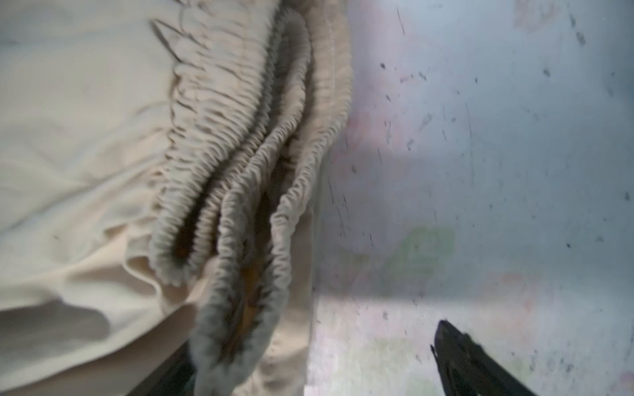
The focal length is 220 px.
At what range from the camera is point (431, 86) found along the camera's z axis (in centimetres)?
14.6

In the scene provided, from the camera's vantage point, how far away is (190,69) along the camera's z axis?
0.356 ft

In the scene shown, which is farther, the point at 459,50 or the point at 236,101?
the point at 459,50

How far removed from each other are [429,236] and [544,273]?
0.251 feet

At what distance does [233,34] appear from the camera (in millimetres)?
106

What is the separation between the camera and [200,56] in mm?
108

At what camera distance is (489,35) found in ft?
0.486

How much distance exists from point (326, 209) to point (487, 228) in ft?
0.339

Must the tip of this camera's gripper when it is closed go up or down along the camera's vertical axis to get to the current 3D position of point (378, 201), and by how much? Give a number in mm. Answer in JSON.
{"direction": "up", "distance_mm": 53}

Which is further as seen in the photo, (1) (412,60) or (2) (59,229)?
(1) (412,60)

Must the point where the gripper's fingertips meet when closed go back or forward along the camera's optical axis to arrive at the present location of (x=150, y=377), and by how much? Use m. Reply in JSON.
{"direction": "back", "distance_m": 0.028}

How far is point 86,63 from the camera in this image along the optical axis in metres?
0.118

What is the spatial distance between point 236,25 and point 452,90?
0.133m

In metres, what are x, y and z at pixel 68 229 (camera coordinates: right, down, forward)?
(-0.133, 0.012, 0.117)

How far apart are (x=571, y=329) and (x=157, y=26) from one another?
29.0 centimetres

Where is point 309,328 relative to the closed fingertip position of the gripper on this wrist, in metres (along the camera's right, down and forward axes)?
(-0.006, 0.020, 0.042)

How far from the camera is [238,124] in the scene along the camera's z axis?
0.106 meters

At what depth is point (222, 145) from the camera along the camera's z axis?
0.105 metres

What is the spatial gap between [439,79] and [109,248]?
0.215 metres

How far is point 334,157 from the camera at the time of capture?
143mm

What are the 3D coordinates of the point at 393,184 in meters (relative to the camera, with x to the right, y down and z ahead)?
(0.046, -0.012, 0.142)

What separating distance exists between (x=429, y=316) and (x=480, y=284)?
3.8cm

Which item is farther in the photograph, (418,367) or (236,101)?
(418,367)

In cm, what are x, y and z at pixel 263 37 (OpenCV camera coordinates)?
(-2.8, -7.5, 10.6)

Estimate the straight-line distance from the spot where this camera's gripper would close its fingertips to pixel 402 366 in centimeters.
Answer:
7.8
